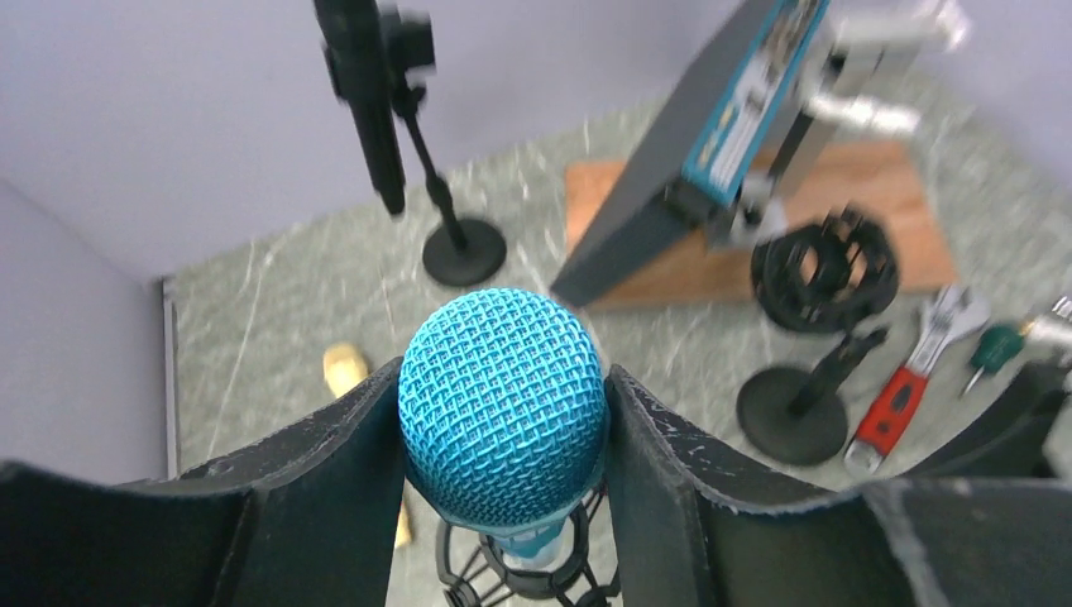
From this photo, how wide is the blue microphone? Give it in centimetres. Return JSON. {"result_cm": 5.4}
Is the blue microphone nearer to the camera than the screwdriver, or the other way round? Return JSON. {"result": "blue microphone"}
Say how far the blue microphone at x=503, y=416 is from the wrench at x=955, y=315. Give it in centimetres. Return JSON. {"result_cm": 65.9}
